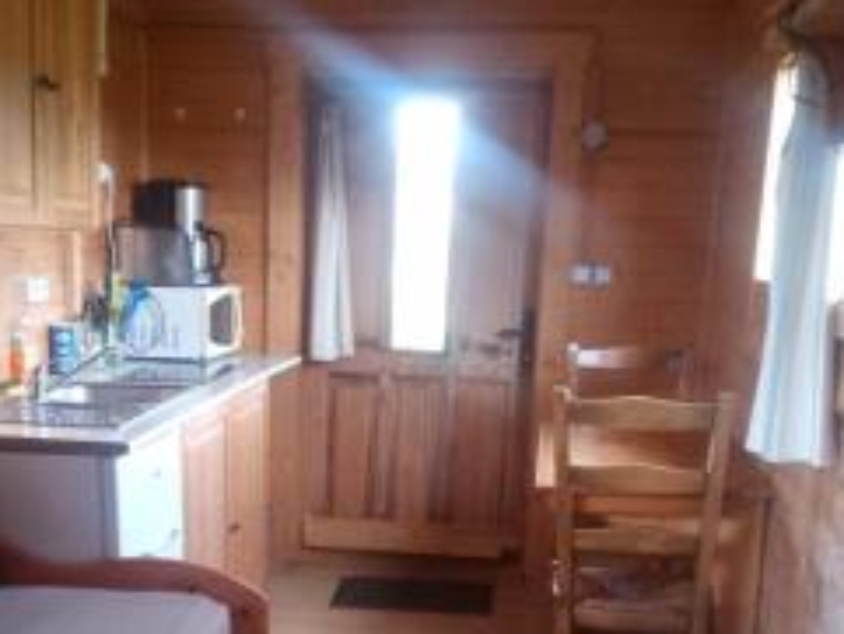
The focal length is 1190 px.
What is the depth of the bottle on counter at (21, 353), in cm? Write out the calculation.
Edge pixels: (22, 322), (19, 386)
Real span: about 20.2 cm
Span in pixels = sqrt((22 - 19)^2 + (386 - 322)^2) = 64 px
Distance = focal length * real span / span in pixels = 1190 * 20.2 / 64 = 375.6 cm
